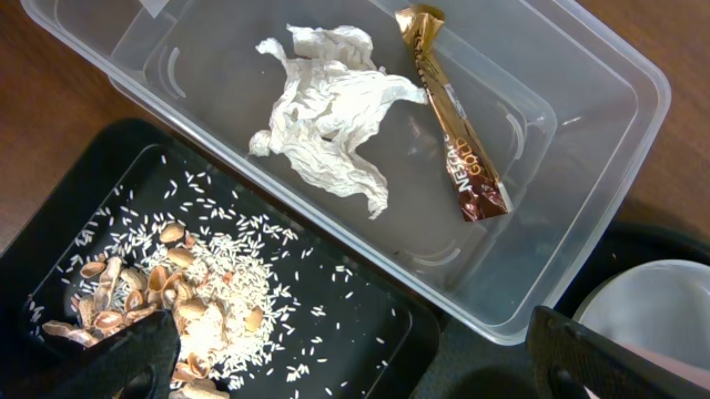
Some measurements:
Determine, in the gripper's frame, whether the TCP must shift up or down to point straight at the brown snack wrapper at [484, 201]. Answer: Move the gripper down.
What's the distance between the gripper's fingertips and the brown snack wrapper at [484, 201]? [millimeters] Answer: That's about 204 mm.
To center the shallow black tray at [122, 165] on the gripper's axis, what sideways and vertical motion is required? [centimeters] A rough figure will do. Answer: Go 17 cm left and 2 cm down.
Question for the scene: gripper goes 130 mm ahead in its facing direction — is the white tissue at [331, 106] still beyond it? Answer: yes
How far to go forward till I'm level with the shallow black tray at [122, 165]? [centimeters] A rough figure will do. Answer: 18 cm or so.
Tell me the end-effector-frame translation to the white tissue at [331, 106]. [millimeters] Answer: It's 17 mm left, 21 mm up and 179 mm forward in the gripper's frame.
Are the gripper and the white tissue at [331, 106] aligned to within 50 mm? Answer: yes
